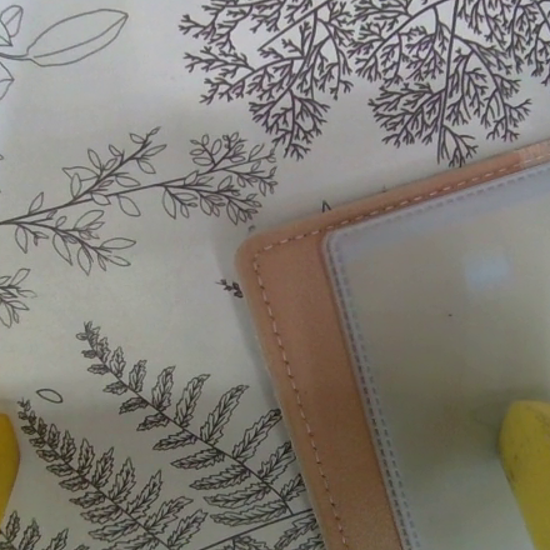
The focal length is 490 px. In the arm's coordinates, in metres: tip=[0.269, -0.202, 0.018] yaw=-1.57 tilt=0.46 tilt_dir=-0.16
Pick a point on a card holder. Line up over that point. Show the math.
Card holder: at (311, 350)
Going straight down, the gripper lands at: (255, 424)
Error right in the picture ≈ 0.012 m
Error up in the picture ≈ 0.015 m
Picture right, in the arm's axes = (cos(yaw), sin(yaw)) = (cos(-1.57), sin(-1.57)) = (0.001, -1.000)
Picture up, in the arm's axes = (-sin(yaw), cos(yaw)) = (1.000, 0.001)
Move = error right * picture right + error up * picture up = 0.012 * (0.001, -1.000) + 0.015 * (1.000, 0.001) = (0.015, -0.012) m
Goal = tip + move = (0.269, -0.202) + (0.015, -0.012) = (0.284, -0.214) m
Length of the move = sqrt(0.015^2 + (-0.012)^2) = 0.019 m
Lined up before moving (within 0.02 m)? 0.019 < 0.02, so yes
